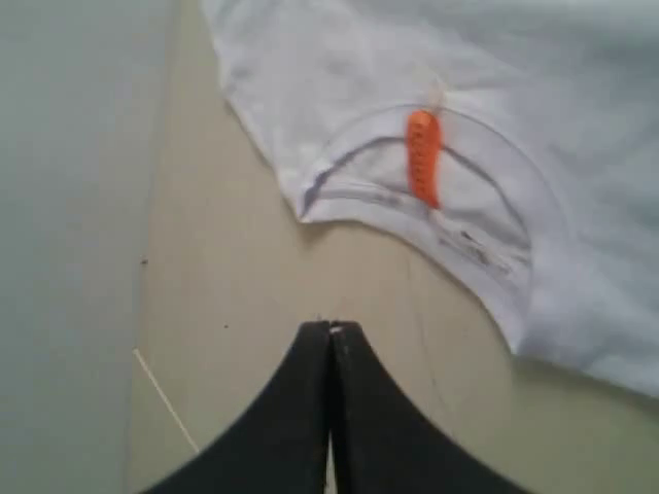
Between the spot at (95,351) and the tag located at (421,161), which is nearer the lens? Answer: the tag located at (421,161)
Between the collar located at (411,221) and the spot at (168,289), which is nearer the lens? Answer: the collar located at (411,221)
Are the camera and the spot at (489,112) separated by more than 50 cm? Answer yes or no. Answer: no
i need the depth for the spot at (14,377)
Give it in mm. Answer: about 575 mm
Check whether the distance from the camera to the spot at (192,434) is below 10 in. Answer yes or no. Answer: no
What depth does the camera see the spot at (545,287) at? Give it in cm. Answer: about 21.9 cm
